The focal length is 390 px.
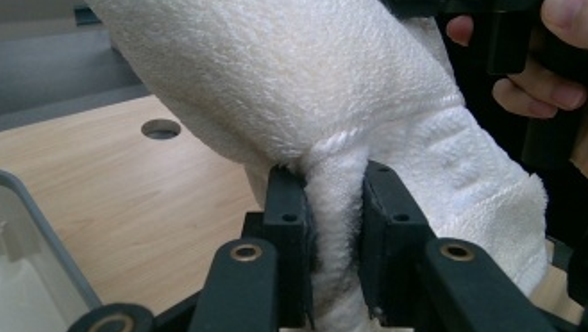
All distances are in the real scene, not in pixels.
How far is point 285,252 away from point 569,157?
0.211 meters

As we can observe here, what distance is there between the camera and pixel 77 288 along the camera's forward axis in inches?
8.57

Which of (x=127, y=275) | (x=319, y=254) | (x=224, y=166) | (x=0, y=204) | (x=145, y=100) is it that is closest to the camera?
(x=319, y=254)

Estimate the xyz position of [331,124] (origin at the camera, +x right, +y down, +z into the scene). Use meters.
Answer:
(0.009, -0.011, 0.098)

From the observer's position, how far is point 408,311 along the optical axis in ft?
0.264

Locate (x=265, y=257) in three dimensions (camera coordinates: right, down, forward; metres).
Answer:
(-0.005, 0.016, 0.068)

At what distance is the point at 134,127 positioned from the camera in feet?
1.618

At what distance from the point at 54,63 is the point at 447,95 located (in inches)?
78.34

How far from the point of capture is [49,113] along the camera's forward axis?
141.7 cm

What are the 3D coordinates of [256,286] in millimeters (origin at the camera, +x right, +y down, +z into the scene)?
(-6, 19, 61)

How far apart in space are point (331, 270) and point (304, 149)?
30 millimetres

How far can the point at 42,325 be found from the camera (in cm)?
27.9

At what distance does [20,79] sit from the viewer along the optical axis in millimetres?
1569

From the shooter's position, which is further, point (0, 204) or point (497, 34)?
point (0, 204)

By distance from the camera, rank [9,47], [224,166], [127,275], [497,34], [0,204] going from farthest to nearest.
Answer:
[9,47] > [224,166] > [127,275] > [0,204] > [497,34]

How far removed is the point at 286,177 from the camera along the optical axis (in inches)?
3.81

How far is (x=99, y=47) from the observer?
191.8 centimetres

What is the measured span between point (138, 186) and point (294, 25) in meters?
0.340

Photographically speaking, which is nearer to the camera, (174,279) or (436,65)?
(436,65)

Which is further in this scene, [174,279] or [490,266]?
[174,279]

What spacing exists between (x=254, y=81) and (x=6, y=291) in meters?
0.314

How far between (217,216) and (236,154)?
29.2 cm

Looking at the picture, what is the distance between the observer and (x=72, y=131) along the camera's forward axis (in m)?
0.465
